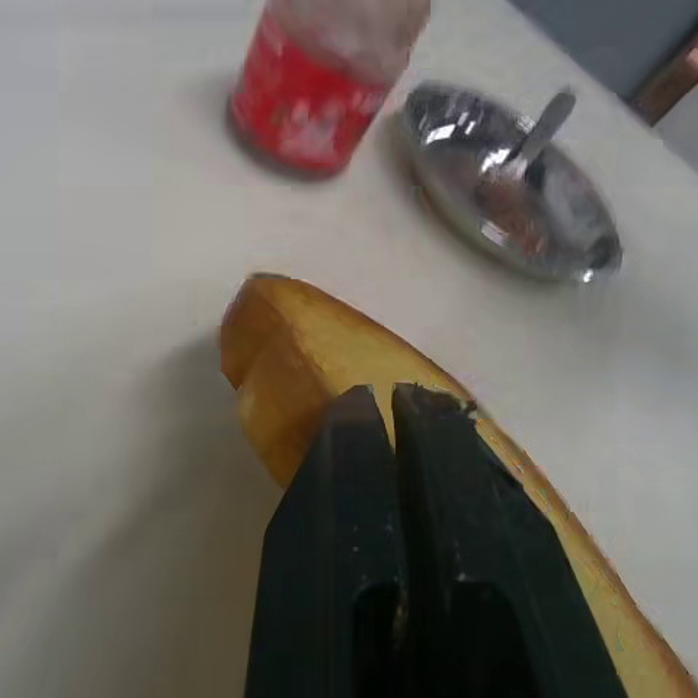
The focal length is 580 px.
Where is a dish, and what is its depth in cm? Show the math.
Location: (514, 189)
Opposite edges: (414, 92), (594, 280)
Span in pixels = sqrt((594 - 414)^2 + (280 - 92)^2) = 260 px
True span ≈ 13.9 cm
Distance from the camera = focal length * true span / span in pixels = 580 * 13.9 / 260 = 31.0 cm
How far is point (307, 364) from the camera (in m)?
0.112
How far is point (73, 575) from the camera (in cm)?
12.8
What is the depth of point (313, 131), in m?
0.224
